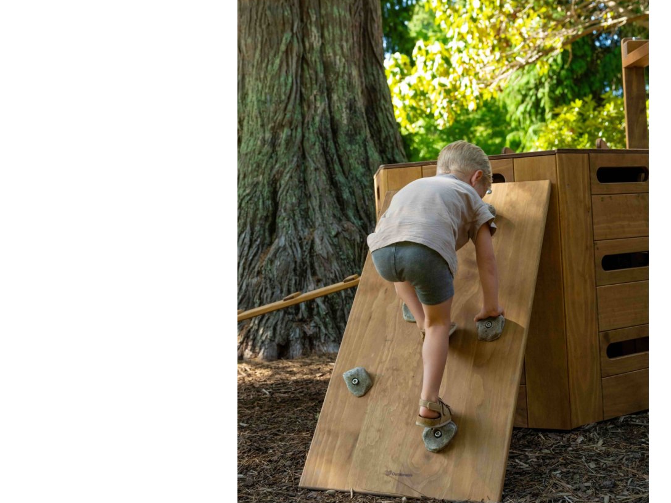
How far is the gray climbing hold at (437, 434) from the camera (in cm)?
305.3
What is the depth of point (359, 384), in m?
3.34
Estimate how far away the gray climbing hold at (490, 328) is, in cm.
328.9
